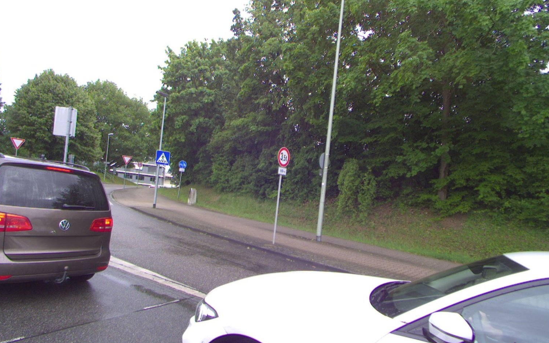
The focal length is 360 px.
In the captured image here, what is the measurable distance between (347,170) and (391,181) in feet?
11.7

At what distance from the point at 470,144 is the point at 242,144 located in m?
16.9

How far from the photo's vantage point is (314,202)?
67.1ft

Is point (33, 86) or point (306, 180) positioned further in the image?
point (33, 86)

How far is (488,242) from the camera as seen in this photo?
551 inches

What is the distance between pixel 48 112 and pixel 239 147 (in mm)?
37193

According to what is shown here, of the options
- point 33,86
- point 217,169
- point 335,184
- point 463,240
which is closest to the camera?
point 463,240

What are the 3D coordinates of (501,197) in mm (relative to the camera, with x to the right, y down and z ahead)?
(9947, 1145, 16145)

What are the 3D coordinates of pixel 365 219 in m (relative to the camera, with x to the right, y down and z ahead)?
(4.30, 2.21, 17.12)

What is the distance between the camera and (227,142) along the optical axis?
1088 inches

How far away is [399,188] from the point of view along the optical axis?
17.7m

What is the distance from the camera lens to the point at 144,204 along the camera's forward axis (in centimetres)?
2229

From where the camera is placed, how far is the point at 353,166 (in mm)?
17367

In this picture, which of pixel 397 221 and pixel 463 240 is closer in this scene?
pixel 463 240

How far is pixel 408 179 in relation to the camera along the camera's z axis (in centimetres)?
1787

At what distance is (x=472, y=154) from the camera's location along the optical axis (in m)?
16.1

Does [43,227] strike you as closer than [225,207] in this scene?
Yes

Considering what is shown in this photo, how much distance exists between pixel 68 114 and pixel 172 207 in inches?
981

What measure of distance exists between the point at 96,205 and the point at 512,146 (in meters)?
17.6

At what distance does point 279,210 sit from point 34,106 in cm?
4527

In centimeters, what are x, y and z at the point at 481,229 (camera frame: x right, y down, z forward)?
(833, 227, 1478)

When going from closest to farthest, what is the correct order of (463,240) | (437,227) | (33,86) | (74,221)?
(74,221)
(463,240)
(437,227)
(33,86)

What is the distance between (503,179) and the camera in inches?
581
